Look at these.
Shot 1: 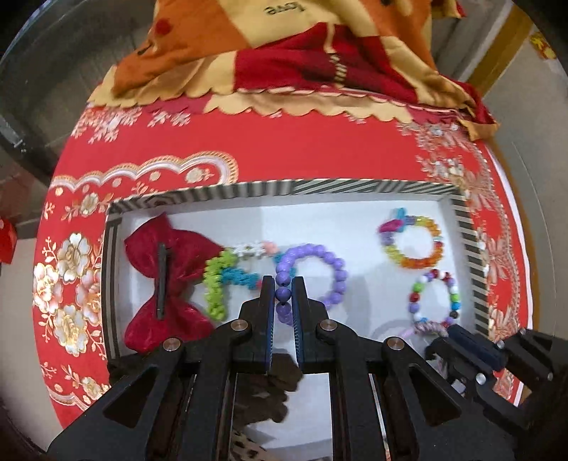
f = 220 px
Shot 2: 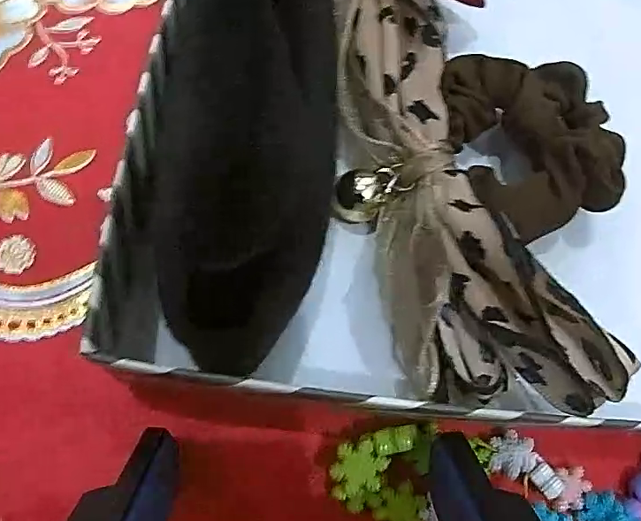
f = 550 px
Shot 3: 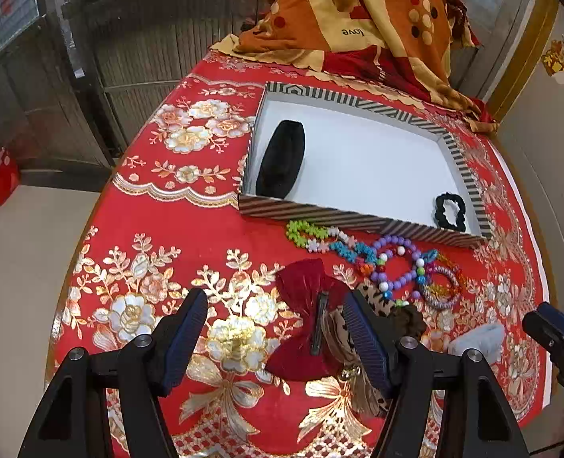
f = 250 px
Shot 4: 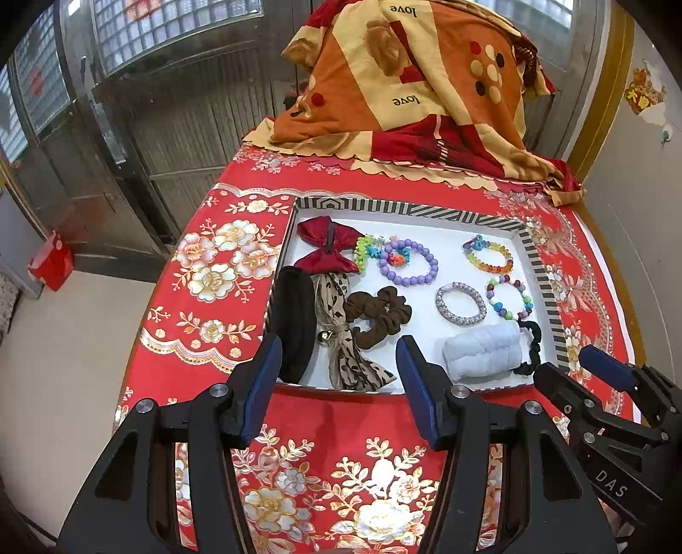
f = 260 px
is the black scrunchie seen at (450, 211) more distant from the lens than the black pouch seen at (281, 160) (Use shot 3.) yep
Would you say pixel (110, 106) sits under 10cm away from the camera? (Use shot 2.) nope
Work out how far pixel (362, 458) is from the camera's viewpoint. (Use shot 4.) About 19.6cm from the camera.
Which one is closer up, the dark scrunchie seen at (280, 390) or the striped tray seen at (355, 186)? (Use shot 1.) It looks like the dark scrunchie is nearer.
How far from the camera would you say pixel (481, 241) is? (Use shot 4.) 32.6cm or so.
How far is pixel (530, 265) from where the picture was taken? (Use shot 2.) Looks like 10.8cm.
